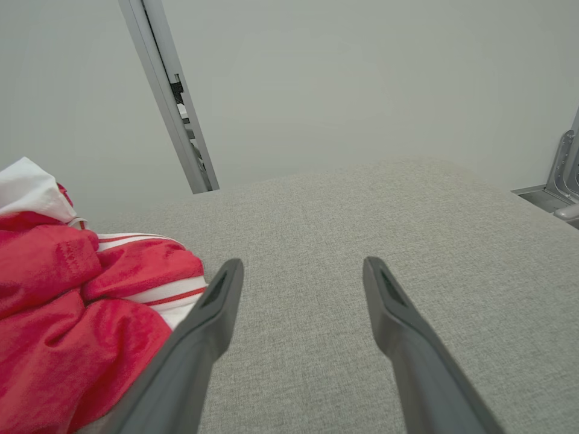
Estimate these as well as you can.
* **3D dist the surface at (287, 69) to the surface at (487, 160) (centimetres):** 58.5
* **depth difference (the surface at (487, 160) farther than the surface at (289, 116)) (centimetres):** 11.7
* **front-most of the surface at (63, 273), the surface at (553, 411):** surface at (553, 411)
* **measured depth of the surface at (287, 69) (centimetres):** 64.0
